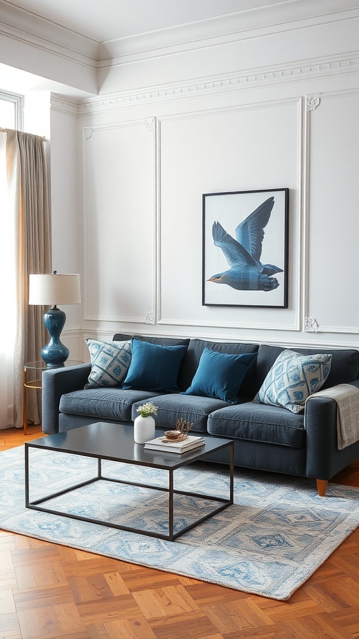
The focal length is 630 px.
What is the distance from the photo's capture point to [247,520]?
350 cm

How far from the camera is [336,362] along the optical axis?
4539mm

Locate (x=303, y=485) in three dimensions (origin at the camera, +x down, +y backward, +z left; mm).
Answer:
(1081, -4125, -805)

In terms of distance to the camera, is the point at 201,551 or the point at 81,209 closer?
the point at 201,551

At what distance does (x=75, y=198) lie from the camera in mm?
6301

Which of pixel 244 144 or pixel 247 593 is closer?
pixel 247 593

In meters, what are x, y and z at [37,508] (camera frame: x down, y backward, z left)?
(1.08, -3.65, 0.82)

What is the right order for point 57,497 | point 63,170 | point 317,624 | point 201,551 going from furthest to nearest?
point 63,170, point 57,497, point 201,551, point 317,624

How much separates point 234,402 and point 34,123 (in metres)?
3.34

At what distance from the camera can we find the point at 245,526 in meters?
3.40

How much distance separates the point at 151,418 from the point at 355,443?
1457mm

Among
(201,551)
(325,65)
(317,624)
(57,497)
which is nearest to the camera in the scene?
(317,624)

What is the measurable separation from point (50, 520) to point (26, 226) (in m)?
3.05

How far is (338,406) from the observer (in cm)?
390

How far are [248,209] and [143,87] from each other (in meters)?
1.58

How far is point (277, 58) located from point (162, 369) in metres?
2.63

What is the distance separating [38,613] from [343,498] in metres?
2.06

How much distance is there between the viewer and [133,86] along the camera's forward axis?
582cm

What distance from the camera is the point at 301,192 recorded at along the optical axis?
4.98 m

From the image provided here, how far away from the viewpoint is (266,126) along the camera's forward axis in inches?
202

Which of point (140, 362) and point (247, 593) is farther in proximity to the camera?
point (140, 362)

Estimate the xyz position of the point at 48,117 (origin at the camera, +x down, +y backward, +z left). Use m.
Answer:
(-1.89, -5.93, 1.22)

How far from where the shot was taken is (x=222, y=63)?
5.30 meters
